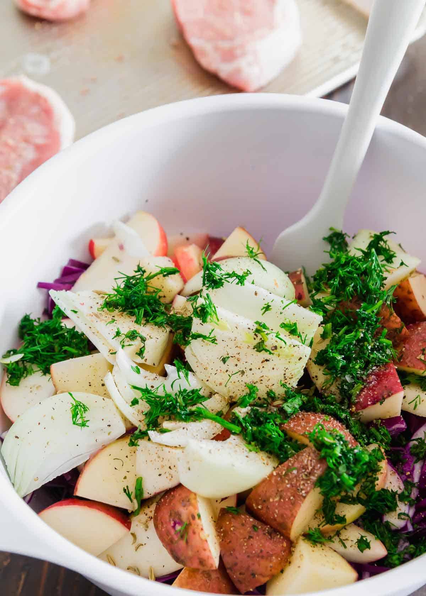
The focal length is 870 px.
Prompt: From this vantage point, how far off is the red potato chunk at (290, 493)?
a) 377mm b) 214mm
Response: a

